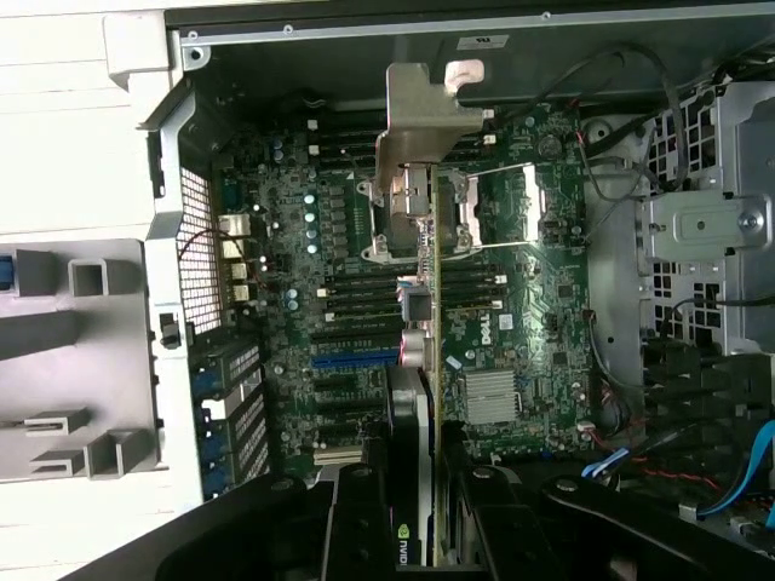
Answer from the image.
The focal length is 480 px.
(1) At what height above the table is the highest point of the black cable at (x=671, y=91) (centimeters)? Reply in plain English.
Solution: Its top is 11.3 cm up.
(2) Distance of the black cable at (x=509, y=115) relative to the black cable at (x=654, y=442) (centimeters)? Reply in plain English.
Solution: Just about 27.2 cm.
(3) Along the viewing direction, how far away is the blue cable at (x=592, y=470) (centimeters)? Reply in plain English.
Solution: It's 32.6 cm away.
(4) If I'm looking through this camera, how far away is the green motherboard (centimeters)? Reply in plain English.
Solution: I'd say 40.4 cm.
